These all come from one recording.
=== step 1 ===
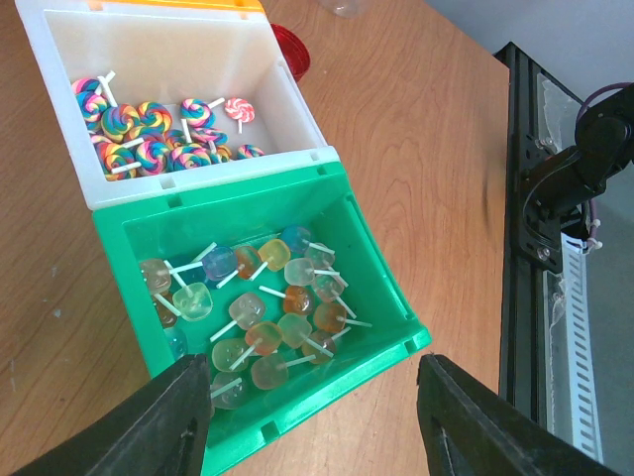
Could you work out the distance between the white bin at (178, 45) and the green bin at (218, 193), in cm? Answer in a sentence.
The green bin at (218, 193) lies at a distance from the white bin at (178, 45) of about 12 centimeters.

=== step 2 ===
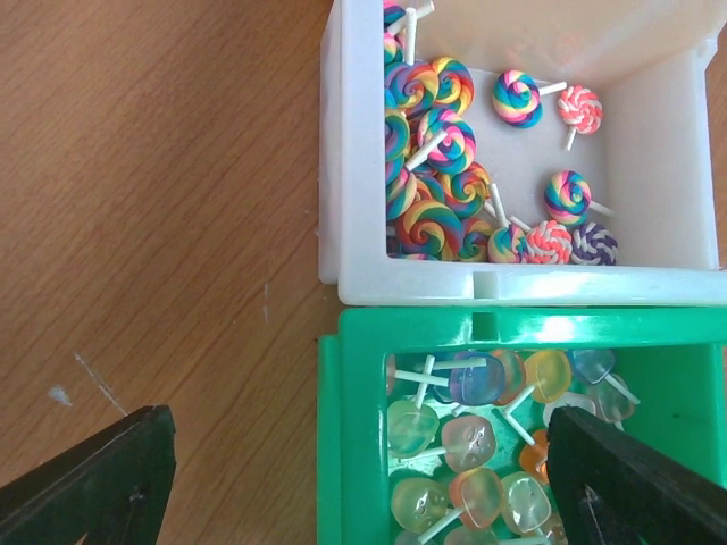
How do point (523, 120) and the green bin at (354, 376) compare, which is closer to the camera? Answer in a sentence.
Between the green bin at (354, 376) and point (523, 120), the nearer to the camera turns out to be the green bin at (354, 376).

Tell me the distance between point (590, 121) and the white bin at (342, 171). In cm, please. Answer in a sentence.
The segment joining point (590, 121) and the white bin at (342, 171) has a length of 17 centimeters.

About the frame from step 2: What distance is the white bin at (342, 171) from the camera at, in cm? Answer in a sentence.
Measured from the camera, the white bin at (342, 171) is 10 centimeters away.

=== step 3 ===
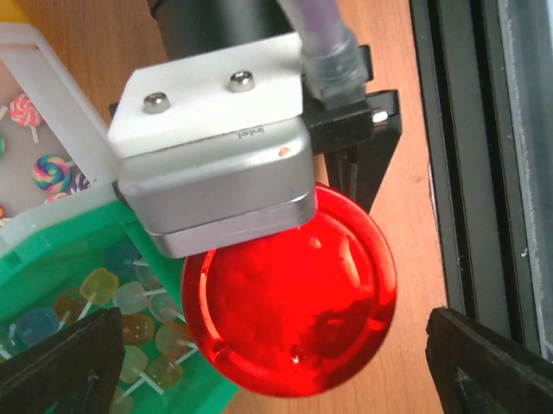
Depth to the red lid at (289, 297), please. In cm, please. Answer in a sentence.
From the viewpoint of this photo, the red lid at (289, 297) is 10 centimeters away.

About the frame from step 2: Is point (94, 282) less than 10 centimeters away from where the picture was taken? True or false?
false

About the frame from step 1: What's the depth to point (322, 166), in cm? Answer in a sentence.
Relative to the camera, point (322, 166) sits at a depth of 24 centimeters.

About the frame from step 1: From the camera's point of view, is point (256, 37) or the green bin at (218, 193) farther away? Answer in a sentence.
Checking the green bin at (218, 193) against point (256, 37), the farther from the camera turns out to be point (256, 37).

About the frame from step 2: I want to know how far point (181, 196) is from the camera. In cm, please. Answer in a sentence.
The depth of point (181, 196) is 16 centimeters.

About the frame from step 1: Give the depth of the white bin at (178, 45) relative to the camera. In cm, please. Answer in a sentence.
The white bin at (178, 45) has a depth from the camera of 25 centimeters.

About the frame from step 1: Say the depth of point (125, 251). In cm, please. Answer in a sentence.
The camera's distance to point (125, 251) comes out to 16 centimeters.

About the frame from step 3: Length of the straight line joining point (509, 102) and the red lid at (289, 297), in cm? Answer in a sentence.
The 3D distance between point (509, 102) and the red lid at (289, 297) comes to 22 centimeters.

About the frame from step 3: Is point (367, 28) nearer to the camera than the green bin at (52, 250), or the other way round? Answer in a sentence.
Of the green bin at (52, 250) and point (367, 28), the shallower in depth is the green bin at (52, 250).

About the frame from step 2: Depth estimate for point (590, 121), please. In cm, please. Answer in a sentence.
From the lens, point (590, 121) is about 21 centimeters away.

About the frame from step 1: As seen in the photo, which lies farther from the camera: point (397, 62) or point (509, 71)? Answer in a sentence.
Of point (397, 62) and point (509, 71), the one farther from the camera is point (509, 71).

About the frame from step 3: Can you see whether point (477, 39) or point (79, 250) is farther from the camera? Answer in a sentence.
Comparing point (79, 250) and point (477, 39), the more distant object is point (477, 39).

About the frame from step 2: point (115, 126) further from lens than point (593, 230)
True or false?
false

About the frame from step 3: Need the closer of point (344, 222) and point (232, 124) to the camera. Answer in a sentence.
Of point (344, 222) and point (232, 124), nearest the camera position is point (232, 124).

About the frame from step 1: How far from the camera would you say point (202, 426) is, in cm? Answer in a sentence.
Measured from the camera, point (202, 426) is 9 centimeters away.

